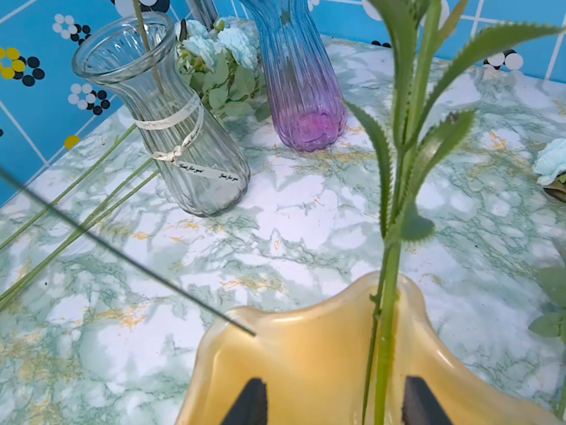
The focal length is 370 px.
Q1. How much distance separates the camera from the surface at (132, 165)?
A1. About 59.6 centimetres from the camera.

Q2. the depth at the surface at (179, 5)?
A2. Estimated at 80.3 centimetres.

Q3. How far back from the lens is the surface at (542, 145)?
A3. Estimated at 42.5 centimetres.

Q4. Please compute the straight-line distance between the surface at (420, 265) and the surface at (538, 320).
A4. roughly 11.5 centimetres

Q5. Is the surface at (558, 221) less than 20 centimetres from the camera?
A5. No.

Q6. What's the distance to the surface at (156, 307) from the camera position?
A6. I'd say 44.3 centimetres.

